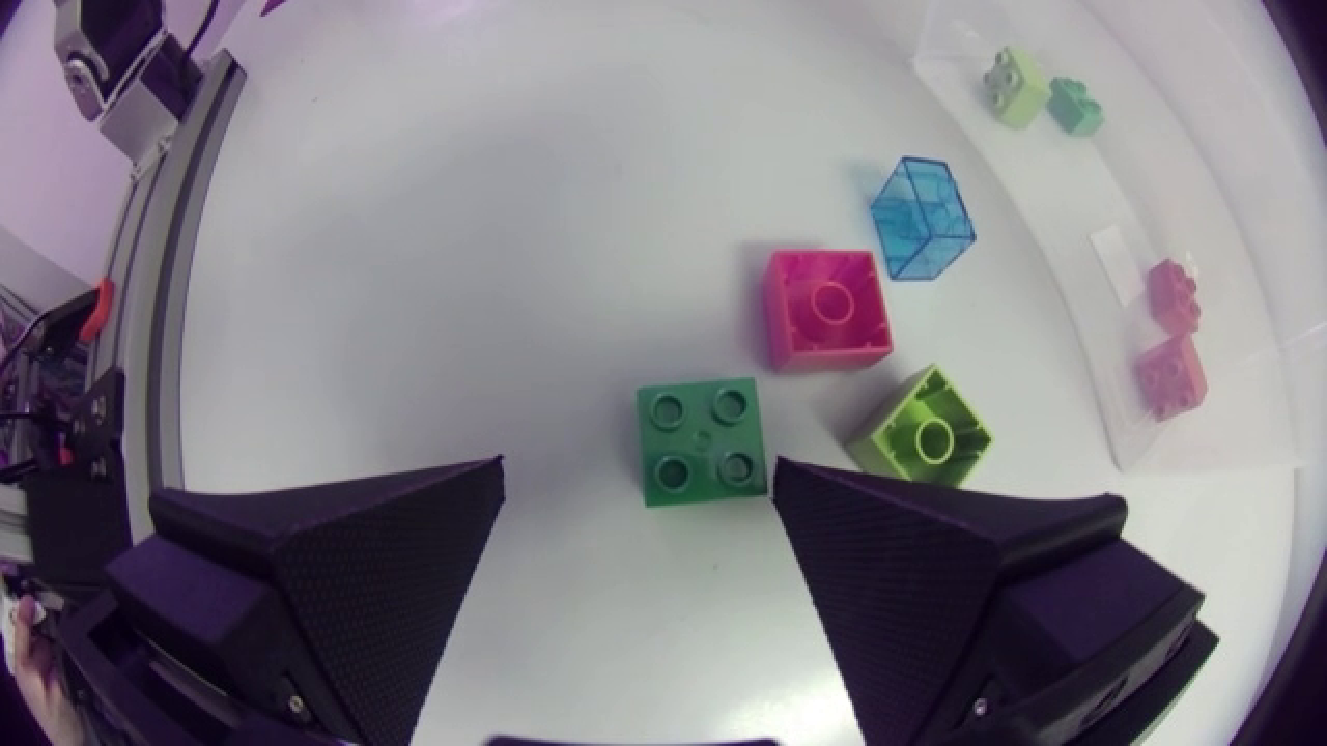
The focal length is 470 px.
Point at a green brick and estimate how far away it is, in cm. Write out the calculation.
Pixel: (701, 444)
Opposite edges: (642, 447), (761, 437)
Apparent size = √((761 − 642)² + (447 − 437)²) = 119 px
Actual size ≈ 3.1 cm
Depth = focal length × actual size / apparent size = 470 × 3.1 / 119 = 12.2 cm
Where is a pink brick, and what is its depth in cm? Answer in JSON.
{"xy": [826, 322], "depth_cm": 12.3}
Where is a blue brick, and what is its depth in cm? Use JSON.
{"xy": [919, 210], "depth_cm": 12.5}
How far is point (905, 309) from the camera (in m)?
0.146
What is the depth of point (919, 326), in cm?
14.4
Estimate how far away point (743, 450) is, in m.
0.115
